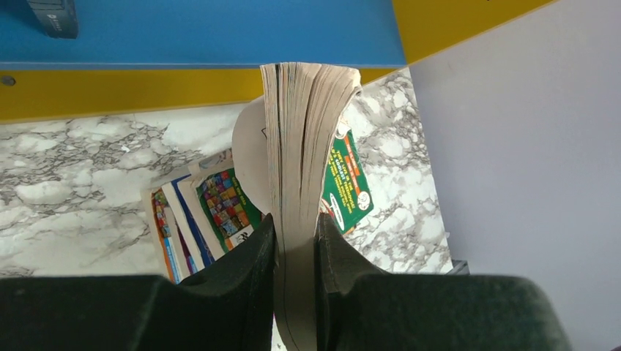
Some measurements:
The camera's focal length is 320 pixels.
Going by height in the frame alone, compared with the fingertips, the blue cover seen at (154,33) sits higher.
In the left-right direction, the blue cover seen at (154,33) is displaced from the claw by 11.7 cm left.
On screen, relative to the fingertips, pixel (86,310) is lower.
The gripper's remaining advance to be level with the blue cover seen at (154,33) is 16.7 cm.
